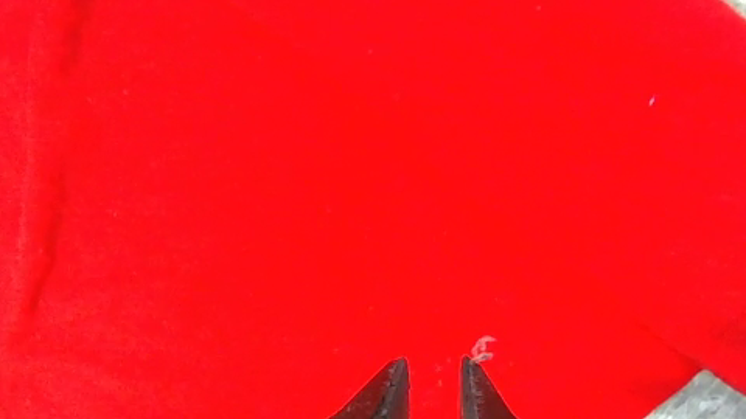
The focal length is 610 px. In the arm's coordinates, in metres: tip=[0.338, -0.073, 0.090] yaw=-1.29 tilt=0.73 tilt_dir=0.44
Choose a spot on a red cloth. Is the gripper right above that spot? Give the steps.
Red cloth: at (257, 168)
Where the gripper would land: (472, 318)
Gap right in the picture ≈ -0.081 m
Gap up in the picture ≈ 0.056 m
Picture right, in the arm's axes = (cos(yaw), sin(yaw)) = (cos(-1.29), sin(-1.29)) = (0.277, -0.961)
Picture up, in the arm's axes = (-sin(yaw), cos(yaw)) = (0.961, 0.277)
Move = gap right × picture right + gap up × picture up = -0.081 × (0.277, -0.961) + 0.056 × (0.961, 0.277) = (0.031, 0.093) m
New position = tip + move = (0.338, -0.073) + (0.031, 0.093) = (0.369, 0.020) m
Length of the move = √(0.031² + 0.093²) = 0.098 m
Lined up (within 0.02 m)? 0.098 ≥ 0.02, so no
